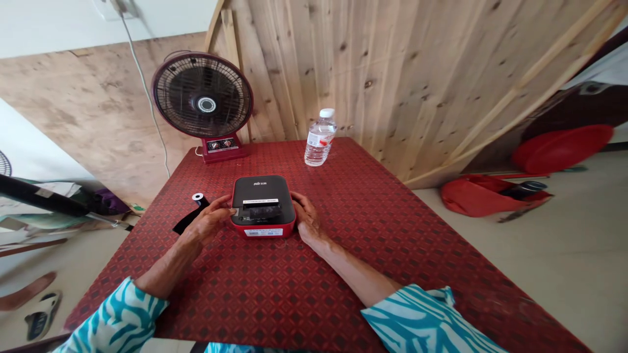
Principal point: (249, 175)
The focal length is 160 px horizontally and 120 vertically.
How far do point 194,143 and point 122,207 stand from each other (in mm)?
1000

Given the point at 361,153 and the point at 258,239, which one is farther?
the point at 361,153

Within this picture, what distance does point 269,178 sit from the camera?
374 millimetres

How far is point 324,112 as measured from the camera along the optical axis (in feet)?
1.317

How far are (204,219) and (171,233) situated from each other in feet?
0.590

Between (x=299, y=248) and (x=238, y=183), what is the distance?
0.729ft

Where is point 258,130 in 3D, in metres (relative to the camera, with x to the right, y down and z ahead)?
(0.047, -0.300, 0.798)

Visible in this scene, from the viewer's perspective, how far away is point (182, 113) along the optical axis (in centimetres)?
49.5

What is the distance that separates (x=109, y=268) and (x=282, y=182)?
44.1cm

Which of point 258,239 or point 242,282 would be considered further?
point 258,239

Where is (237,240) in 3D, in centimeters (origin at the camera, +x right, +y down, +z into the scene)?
(-2.7, 19.4, 35.0)

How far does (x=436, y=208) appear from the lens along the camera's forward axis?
1.228m

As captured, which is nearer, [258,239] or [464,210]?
[258,239]

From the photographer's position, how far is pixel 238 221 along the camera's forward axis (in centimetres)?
28.8

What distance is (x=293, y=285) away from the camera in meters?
0.275

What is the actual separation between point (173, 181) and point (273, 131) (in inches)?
22.13

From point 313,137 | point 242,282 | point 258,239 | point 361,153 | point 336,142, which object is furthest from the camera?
point 336,142

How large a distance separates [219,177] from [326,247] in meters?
0.386

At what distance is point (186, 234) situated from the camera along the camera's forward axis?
0.264 m

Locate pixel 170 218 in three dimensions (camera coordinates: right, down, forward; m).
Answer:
(-0.214, 0.155, 0.426)

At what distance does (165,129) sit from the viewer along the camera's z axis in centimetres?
81.9

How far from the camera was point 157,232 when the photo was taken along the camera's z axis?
391 mm

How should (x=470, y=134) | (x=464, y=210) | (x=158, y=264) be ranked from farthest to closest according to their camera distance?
1. (x=464, y=210)
2. (x=470, y=134)
3. (x=158, y=264)
